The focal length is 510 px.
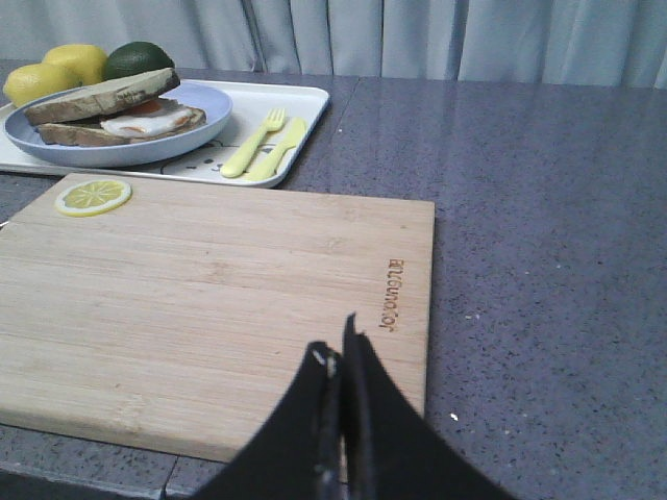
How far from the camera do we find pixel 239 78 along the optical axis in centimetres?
75.6

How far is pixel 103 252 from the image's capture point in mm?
368

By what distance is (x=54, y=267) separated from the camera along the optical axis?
1.164ft

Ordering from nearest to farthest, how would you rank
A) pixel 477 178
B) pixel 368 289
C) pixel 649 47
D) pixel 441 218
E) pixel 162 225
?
pixel 368 289 → pixel 162 225 → pixel 441 218 → pixel 477 178 → pixel 649 47

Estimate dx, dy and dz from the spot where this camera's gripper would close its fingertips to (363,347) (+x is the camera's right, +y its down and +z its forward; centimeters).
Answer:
(0.4, -0.9, -1.0)

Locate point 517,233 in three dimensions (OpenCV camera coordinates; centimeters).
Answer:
(14.9, -0.3, 41.1)

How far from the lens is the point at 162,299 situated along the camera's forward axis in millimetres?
326

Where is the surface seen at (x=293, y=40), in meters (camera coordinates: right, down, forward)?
(-0.053, -0.286, 0.745)

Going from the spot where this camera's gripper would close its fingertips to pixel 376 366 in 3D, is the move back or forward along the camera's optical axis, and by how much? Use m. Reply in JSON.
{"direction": "back", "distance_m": 0.019}

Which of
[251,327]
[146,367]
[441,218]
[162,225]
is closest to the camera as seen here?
[146,367]

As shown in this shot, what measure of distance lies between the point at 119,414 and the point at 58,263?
0.149 m

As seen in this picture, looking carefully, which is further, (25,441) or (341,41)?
(341,41)

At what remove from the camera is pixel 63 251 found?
0.369 metres

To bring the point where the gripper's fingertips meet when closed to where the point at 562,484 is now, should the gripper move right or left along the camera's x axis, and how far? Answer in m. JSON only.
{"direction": "right", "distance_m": 0.105}

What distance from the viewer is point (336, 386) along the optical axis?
92mm

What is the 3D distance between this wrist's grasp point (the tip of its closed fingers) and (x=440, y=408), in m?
0.178

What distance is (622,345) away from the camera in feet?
1.022

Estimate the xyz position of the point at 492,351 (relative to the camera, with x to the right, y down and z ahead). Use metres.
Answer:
(0.097, 0.068, 0.308)

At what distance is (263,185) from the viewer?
0.460m

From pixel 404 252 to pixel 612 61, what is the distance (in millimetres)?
511

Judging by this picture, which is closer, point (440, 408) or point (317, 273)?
point (440, 408)

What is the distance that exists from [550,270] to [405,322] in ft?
0.442

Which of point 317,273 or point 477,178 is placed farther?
point 477,178

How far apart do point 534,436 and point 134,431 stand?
198 mm

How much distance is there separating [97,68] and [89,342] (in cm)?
48.8

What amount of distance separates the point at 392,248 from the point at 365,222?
39mm

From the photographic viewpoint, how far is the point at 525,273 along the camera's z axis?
0.369 metres
